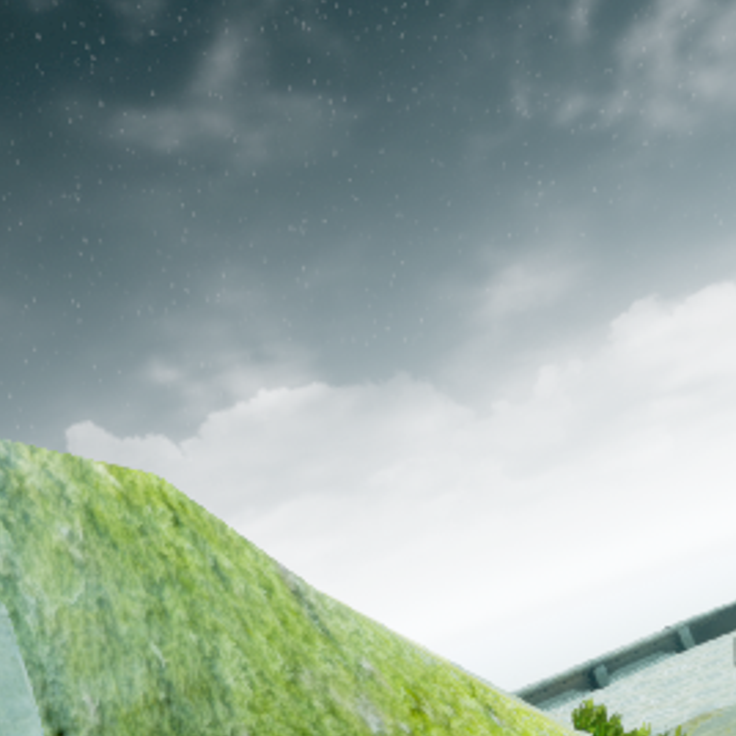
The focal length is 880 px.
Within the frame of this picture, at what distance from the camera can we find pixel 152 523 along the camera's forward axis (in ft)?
18.3

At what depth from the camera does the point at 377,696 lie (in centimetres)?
521

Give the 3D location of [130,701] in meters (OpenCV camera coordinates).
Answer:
(-1.20, 1.77, 4.56)

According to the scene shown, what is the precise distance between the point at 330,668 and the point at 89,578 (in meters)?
1.50

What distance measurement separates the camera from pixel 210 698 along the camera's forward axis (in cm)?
469

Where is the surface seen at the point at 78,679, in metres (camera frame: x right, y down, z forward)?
(-1.47, 1.65, 4.59)

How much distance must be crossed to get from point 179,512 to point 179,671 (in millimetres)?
1210

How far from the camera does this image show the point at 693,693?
19.5 metres

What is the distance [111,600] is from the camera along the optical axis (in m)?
5.04

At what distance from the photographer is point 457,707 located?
220 inches

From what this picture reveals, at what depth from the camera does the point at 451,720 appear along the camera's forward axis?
17.7ft

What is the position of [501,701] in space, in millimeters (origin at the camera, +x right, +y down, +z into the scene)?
(971, 2427, 5987)

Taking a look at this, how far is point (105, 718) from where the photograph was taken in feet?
14.6

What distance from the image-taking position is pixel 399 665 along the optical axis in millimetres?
5652
